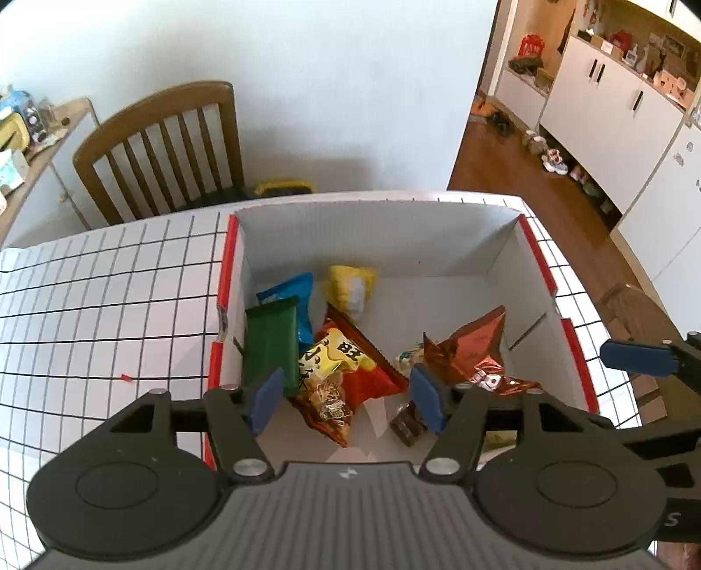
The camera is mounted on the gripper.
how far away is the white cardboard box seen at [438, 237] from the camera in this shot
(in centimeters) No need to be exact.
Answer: ~31 cm
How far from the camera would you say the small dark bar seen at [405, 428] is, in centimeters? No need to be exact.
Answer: ~25 cm
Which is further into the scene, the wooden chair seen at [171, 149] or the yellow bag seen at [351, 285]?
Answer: the wooden chair
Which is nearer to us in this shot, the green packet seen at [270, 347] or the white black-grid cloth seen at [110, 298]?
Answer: the green packet
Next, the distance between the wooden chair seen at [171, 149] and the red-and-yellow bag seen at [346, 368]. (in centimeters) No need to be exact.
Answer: ~81 cm
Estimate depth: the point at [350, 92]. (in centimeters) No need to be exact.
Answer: ~89 cm
